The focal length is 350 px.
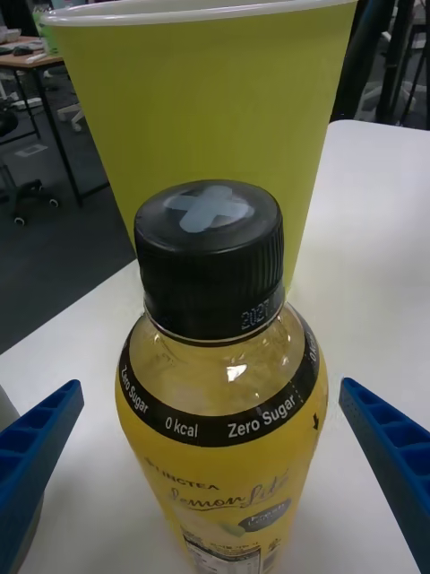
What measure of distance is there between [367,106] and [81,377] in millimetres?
2523

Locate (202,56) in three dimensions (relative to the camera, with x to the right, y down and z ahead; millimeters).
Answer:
(-6, -113, 169)

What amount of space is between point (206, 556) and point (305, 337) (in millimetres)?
110

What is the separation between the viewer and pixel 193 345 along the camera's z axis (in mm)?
75

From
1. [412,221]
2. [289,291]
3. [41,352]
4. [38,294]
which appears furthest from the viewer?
[38,294]

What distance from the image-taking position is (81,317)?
1.115 feet

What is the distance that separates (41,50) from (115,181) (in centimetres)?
192.1

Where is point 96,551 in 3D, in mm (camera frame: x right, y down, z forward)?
(-67, 150, 199)

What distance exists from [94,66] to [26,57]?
6.097ft

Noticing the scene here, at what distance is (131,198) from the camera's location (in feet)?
0.86

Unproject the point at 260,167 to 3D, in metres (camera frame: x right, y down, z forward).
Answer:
(0.029, -0.077, 0.223)

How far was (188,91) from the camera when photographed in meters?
0.18

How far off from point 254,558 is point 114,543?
0.11 metres

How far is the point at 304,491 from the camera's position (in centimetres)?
21.6

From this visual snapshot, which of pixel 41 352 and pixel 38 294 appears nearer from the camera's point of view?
pixel 41 352

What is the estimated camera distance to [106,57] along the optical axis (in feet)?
0.59

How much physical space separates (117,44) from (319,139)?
0.467 feet

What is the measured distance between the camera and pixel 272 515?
0.349ft

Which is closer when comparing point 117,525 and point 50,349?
point 117,525

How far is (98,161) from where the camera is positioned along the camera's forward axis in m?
2.34

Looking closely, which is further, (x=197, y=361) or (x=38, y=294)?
(x=38, y=294)

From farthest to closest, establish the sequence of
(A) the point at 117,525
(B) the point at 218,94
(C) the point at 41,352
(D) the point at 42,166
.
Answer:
(D) the point at 42,166 → (C) the point at 41,352 → (A) the point at 117,525 → (B) the point at 218,94

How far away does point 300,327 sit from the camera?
3.68 inches
